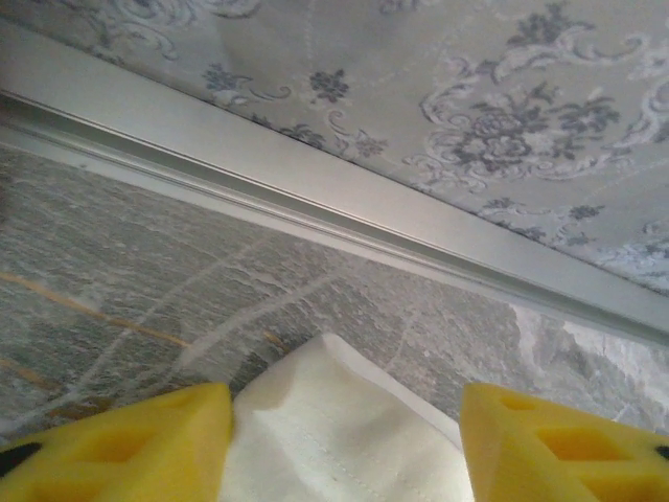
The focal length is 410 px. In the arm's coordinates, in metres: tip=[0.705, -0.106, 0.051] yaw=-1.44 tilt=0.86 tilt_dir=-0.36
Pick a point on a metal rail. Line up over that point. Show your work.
Metal rail: pixel (313, 199)
Where the gripper would land: (334, 404)
Offset right in the picture: about 0.006 m, after correcting for the viewing angle (in raw pixels, the point is left of the landing spot)
Offset up in the picture: about 0.066 m
Picture right, in the arm's axes = (cos(yaw), sin(yaw)) = (cos(-1.44), sin(-1.44)) = (0.130, -0.991)
Picture up, in the arm's axes = (-sin(yaw), cos(yaw)) = (0.991, 0.130)
Move = offset right * picture right + offset up * picture up = 0.006 * (0.130, -0.991) + 0.066 * (0.991, 0.130) = (0.066, 0.003) m
Goal = tip + move = (0.705, -0.106) + (0.066, 0.003) = (0.771, -0.103) m
Distance to move = sqrt(0.066^2 + 0.003^2) = 0.066 m
Already lined up (within 0.02 m)? 0.066 >= 0.02, so no
